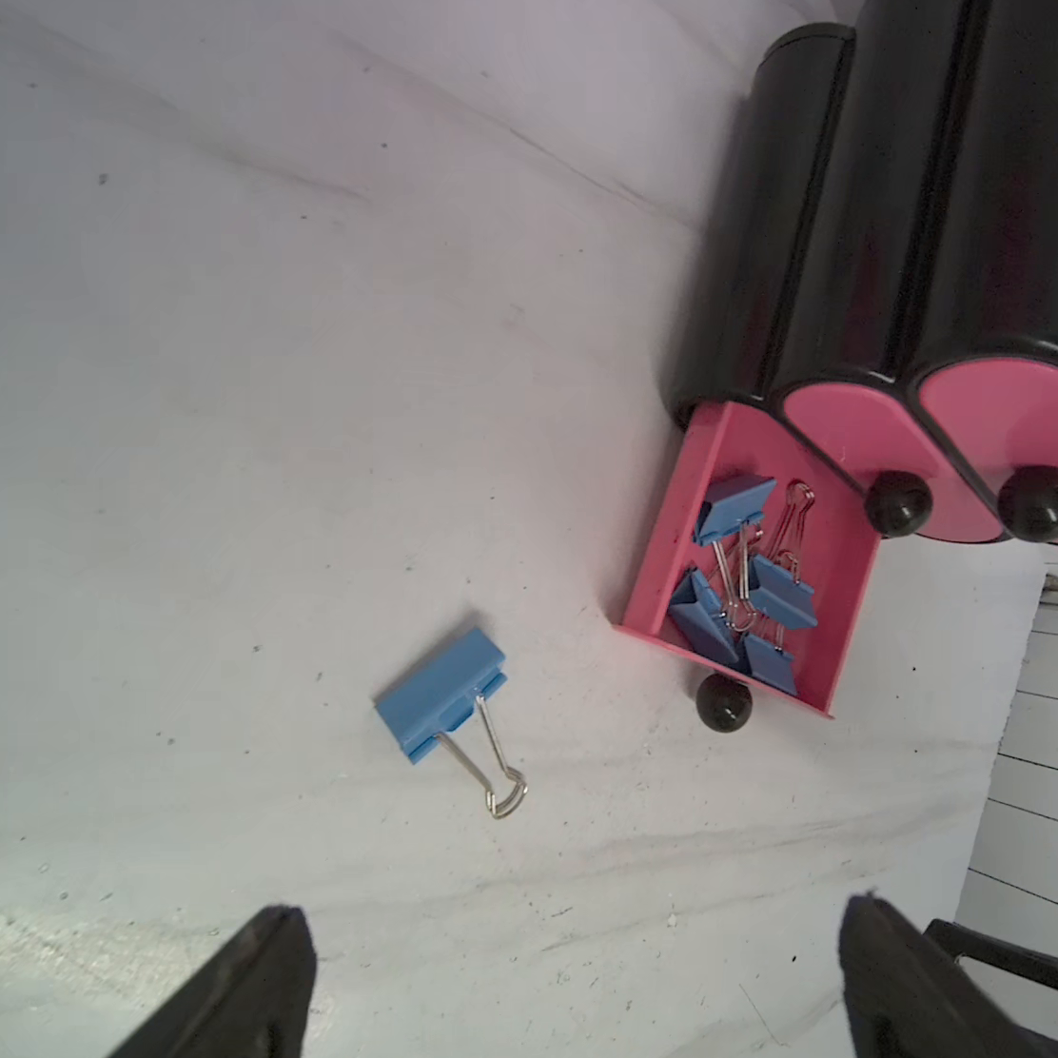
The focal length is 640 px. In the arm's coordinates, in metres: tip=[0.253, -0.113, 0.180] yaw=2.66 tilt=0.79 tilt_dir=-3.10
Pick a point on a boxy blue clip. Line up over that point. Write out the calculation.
Boxy blue clip: pixel (433, 701)
Where the gripper would land: (231, 677)
Error right in the picture ≈ 0.069 m
Error up in the picture ≈ -0.018 m
Picture right, in the arm's axes = (cos(yaw), sin(yaw)) = (cos(2.66), sin(2.66)) = (-0.886, 0.463)
Picture up, in the arm's axes = (-sin(yaw), cos(yaw)) = (-0.463, -0.886)
Move = error right · picture right + error up · picture up = 0.069 · (-0.886, 0.463) + (-0.018) · (-0.463, -0.886) = (-0.053, 0.048) m
Goal = tip + move = (0.253, -0.113) + (-0.053, 0.048) = (0.200, -0.065) m
Distance to move = √((-0.053)² + 0.048²) = 0.072 m
Already lined up (within 0.02 m)? 0.072 ≥ 0.02, so no
